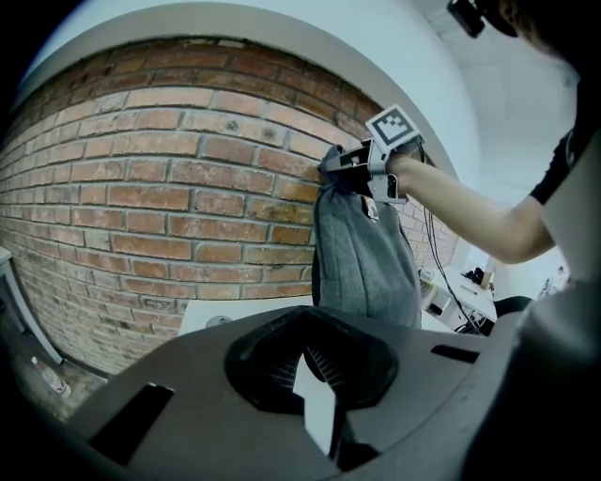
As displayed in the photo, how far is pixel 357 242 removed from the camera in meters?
0.262

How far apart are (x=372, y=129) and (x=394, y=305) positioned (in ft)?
0.983

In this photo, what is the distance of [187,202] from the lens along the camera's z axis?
251 millimetres

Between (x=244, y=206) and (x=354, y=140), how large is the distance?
367 mm

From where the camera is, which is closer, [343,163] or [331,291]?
[331,291]

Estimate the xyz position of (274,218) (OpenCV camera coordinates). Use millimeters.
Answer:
(-71, -50, 342)

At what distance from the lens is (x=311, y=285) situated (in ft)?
1.488

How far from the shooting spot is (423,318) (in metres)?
0.392

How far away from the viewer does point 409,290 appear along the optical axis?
0.235 m

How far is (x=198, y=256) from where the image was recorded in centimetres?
29.2

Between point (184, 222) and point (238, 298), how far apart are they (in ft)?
0.800

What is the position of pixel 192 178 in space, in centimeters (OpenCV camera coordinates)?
(-23.6, -12.8, 24.1)

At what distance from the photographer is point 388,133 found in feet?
0.553

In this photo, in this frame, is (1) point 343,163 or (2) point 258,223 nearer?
(1) point 343,163

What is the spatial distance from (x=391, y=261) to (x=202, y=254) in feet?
1.389

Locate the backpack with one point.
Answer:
(367,253)

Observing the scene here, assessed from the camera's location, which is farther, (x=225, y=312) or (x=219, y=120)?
(x=225, y=312)

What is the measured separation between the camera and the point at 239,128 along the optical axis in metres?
0.248
